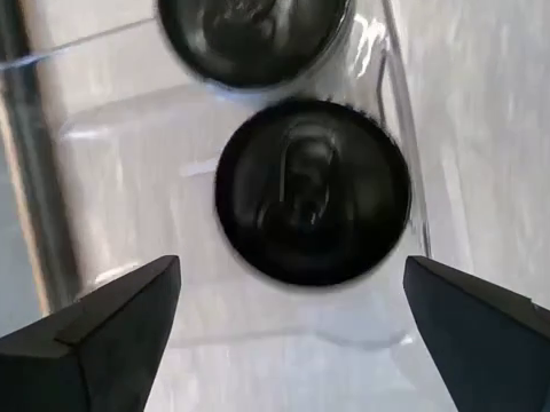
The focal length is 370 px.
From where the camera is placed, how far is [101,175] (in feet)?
0.930

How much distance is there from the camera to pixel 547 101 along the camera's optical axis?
0.763ft

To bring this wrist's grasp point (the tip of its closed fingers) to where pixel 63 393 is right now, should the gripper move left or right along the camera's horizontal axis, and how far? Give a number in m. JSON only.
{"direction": "left", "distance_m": 0.038}

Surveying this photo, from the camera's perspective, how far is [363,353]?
269 millimetres

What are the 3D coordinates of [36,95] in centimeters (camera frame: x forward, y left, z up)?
(28.2, 18.6, 8.6)

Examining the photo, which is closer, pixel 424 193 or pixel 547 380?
pixel 547 380

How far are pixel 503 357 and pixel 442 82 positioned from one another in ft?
0.691

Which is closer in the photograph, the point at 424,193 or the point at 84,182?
the point at 424,193

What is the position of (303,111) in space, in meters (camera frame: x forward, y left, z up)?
(0.098, -0.007, 0.025)

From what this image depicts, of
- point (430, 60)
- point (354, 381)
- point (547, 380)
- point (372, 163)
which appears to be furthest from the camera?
point (354, 381)

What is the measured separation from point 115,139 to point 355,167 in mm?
234

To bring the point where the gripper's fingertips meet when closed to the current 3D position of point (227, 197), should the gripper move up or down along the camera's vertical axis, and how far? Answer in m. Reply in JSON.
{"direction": "up", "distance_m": 0.022}

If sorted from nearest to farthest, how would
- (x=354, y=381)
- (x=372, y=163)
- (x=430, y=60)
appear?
1. (x=372, y=163)
2. (x=430, y=60)
3. (x=354, y=381)

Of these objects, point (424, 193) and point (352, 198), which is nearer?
point (352, 198)

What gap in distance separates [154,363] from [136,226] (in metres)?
0.212

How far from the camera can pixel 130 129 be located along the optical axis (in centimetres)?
27.6

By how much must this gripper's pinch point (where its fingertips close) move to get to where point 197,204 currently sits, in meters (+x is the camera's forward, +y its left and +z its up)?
(0.165, 0.064, 0.021)

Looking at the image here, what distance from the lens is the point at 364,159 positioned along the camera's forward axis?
3.82 inches

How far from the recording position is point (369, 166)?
97 mm

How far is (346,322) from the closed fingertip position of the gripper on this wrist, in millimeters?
177

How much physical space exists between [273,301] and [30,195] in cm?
20.3

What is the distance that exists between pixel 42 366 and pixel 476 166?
257 mm

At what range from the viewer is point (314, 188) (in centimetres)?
9.9

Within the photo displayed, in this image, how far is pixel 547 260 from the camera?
0.796 ft

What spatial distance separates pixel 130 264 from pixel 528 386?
0.903ft

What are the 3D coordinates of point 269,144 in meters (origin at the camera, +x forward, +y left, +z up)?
(0.100, 0.001, 0.016)

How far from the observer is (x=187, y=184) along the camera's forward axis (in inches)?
10.78
